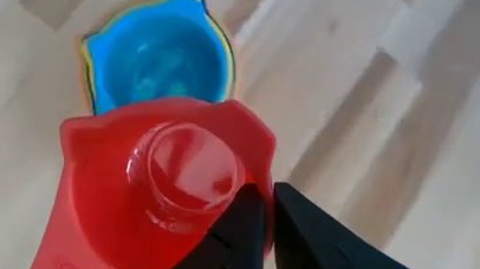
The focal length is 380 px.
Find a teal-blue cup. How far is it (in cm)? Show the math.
Position in the image: (160, 63)
Opposite edges: (83, 57), (229, 42)
Apparent span = sqrt((229 - 83)**2 + (57 - 42)**2) = 147 px
Actual span ~ 7.4 cm
Depth = focal length * actual span / apparent span = 380 * 7.4 / 147 = 19.1 cm
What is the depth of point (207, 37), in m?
0.197
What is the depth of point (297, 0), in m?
0.273
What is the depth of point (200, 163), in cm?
11.9
